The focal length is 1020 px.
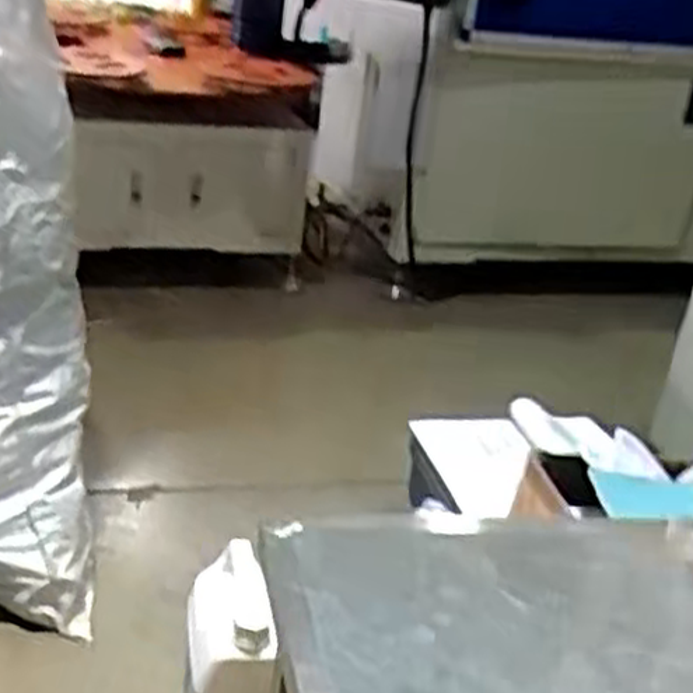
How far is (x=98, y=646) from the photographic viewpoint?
4.565 ft

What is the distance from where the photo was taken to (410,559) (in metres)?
0.90

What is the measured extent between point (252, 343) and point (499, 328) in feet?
2.16

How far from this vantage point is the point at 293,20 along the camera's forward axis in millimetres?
2736

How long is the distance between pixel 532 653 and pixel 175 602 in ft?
2.67

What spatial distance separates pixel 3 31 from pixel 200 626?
0.80m

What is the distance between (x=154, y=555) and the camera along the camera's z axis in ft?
5.30

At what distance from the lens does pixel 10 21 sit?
132.7 centimetres

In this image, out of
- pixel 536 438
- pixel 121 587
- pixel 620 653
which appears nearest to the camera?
pixel 620 653

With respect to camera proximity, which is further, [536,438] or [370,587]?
[536,438]

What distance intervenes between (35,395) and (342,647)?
0.76 meters

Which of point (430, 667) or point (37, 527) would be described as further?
point (37, 527)

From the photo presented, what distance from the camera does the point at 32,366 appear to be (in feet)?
4.49

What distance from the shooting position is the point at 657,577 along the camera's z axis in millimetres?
921

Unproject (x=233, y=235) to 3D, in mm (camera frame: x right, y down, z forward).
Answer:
(-273, -264, 2464)

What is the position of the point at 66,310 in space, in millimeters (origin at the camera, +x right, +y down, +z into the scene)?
(-410, -53, 1484)

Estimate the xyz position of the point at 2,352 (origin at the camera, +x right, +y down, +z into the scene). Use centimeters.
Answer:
(-45.8, 0.7, 134.1)

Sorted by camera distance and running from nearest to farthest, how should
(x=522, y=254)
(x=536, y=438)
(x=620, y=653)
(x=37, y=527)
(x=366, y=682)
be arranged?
(x=366, y=682) → (x=620, y=653) → (x=37, y=527) → (x=536, y=438) → (x=522, y=254)

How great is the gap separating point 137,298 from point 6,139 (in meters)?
1.17

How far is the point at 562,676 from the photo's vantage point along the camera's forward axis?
793 millimetres

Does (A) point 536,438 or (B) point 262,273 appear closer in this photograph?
(A) point 536,438

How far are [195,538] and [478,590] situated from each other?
86.3cm

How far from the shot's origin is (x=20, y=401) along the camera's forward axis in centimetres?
135.7
